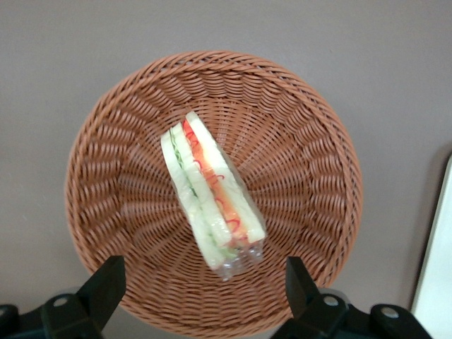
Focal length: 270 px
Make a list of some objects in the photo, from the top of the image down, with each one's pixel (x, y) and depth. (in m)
- brown wicker basket: [293, 154]; 0.301 m
- wrapped sandwich: [228, 228]; 0.201 m

